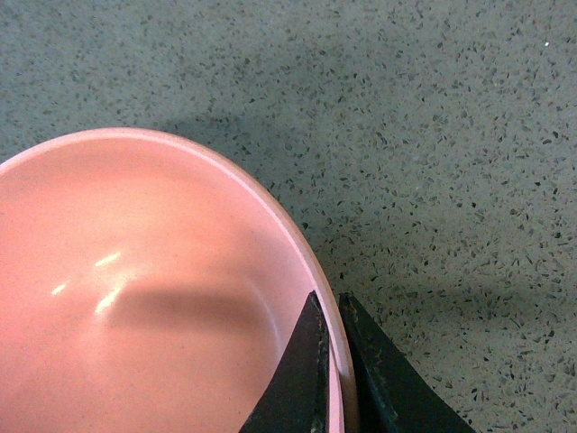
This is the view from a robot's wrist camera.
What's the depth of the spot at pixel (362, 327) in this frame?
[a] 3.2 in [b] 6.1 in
a

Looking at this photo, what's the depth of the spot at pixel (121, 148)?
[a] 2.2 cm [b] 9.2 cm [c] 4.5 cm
b

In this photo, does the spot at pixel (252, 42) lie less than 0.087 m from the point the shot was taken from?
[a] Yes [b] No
b

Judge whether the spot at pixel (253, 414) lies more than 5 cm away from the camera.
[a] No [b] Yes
b

